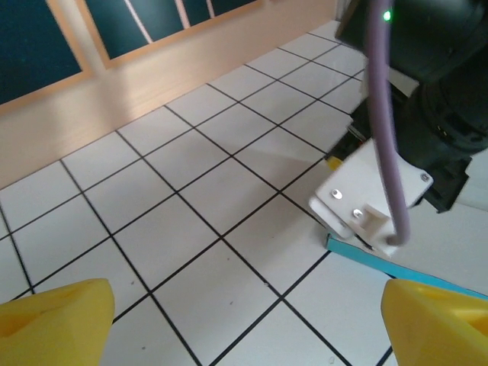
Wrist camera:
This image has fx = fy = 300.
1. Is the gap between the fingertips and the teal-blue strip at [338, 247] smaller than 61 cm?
yes
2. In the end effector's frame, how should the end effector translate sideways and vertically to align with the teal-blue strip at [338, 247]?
right 10.2 cm, down 13.5 cm
